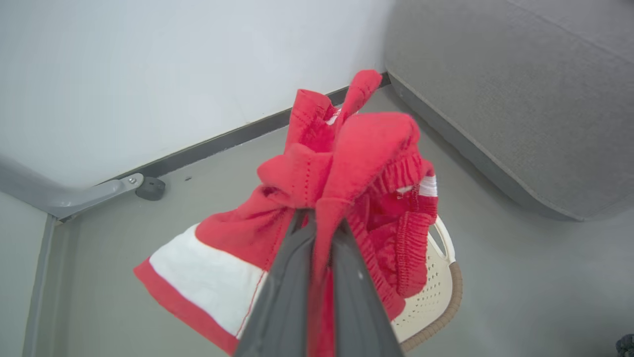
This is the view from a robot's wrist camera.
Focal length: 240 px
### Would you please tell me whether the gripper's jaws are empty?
No, they are holding some fabric.

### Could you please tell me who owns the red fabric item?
I'm sorry, but the photo can't show who owns it.

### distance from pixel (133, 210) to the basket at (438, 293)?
26.8 inches

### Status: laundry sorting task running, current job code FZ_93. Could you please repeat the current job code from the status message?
The job code is FZ_93.

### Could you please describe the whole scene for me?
A dark gripper is holding up a bunched red piece of fabric with white areas, above a cream basket with holes in its side. The basket is on a grey floor, with a large grey upholstered piece to the right. There is a pale wall behind, and a metal leg with a black castor on the left.

